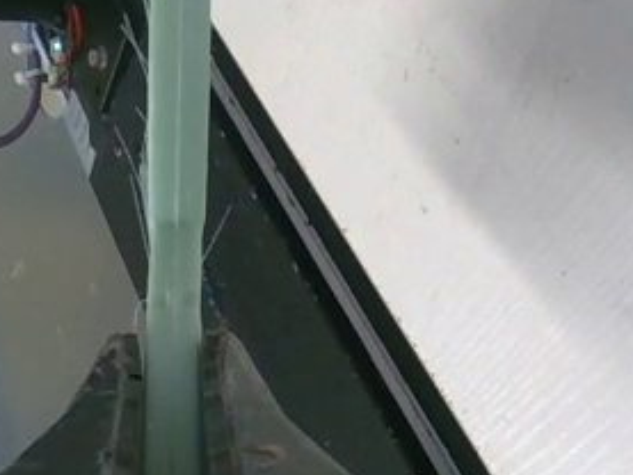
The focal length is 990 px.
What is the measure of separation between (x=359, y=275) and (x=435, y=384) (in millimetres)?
56

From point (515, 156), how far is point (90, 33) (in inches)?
13.27

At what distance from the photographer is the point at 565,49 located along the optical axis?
1.003ft

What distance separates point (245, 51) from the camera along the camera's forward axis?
0.451 metres

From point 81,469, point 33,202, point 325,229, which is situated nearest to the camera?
point 81,469

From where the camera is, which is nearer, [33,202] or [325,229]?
[325,229]

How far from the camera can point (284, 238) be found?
0.438 metres

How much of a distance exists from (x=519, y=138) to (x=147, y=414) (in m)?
0.234

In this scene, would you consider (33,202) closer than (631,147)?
No

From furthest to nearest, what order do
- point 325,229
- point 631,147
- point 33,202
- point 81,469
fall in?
point 33,202 > point 325,229 > point 631,147 > point 81,469

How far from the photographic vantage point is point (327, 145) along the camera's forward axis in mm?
403

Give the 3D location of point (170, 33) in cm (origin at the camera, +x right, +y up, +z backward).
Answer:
(-2.0, 2.7, -12.9)

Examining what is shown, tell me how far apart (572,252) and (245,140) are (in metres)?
0.192

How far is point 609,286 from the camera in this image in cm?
29.8

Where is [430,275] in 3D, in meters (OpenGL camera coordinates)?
(0.039, -0.013, -0.359)

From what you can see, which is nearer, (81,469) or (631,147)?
(81,469)

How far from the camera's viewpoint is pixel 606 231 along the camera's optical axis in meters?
0.298

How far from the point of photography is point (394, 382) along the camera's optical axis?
1.253 feet

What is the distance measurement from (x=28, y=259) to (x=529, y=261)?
48.0cm

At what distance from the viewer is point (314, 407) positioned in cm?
42.5

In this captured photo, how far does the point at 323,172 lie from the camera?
408mm

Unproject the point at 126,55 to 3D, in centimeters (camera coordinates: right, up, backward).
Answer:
(-10.9, 10.3, -55.1)

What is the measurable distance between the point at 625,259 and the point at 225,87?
0.233 metres
